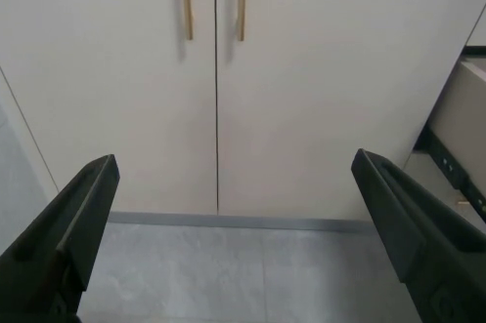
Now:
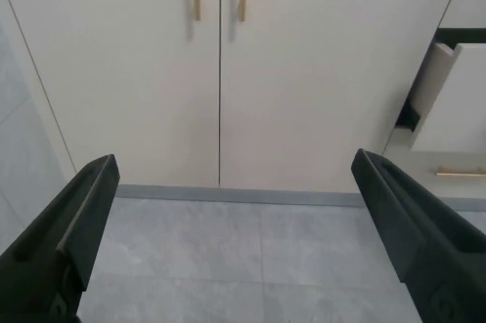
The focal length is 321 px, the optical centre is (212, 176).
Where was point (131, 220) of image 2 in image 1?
[123, 248]
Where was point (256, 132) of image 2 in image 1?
[258, 158]
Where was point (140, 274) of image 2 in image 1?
[131, 312]
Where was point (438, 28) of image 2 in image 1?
[466, 46]
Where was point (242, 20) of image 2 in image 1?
[240, 39]
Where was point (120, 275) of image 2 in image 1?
[110, 314]
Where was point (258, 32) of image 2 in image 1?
[260, 52]
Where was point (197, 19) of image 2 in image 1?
[188, 37]
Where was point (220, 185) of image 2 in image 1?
[219, 212]
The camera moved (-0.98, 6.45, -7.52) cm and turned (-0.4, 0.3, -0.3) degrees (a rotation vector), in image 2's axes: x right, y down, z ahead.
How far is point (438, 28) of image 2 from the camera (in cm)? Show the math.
Match in image 1: (466, 46)
Lens distortion: too large to triangulate
Depth by eye ≈ 58.8 cm
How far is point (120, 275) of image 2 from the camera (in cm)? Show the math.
Match in image 1: (110, 314)
Lens distortion: small
With the camera's turn undone = (110, 314) rotated by (0.4, -0.3, 0.3) degrees = (108, 311)
Shift in y = 311 - 275 = 36 px
Pixels from centre = 311 - 176 = 135 px
Depth = (focal length × move down - pixels from centre × move ahead) / shift = (321 × 6.45 - 135 × (-7.52)) / 36 = (2070.45 - (-1015.2)) / 36 = 3085.65 / 36 = 85.7 cm
